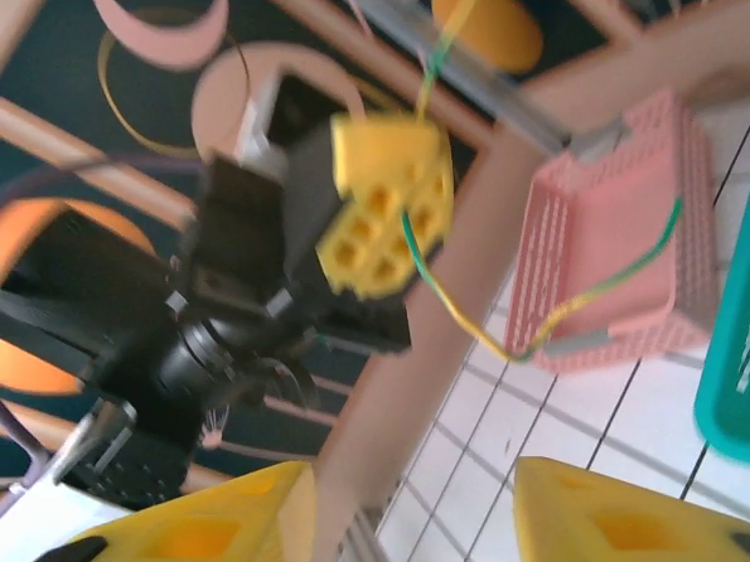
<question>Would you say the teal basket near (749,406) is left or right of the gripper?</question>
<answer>That's right.</answer>
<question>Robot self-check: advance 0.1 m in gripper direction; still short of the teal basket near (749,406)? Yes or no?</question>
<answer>yes</answer>
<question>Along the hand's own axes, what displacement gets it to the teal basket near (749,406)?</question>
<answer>Move the gripper 0.224 m to the right, 0.133 m down and 0.191 m forward.</answer>
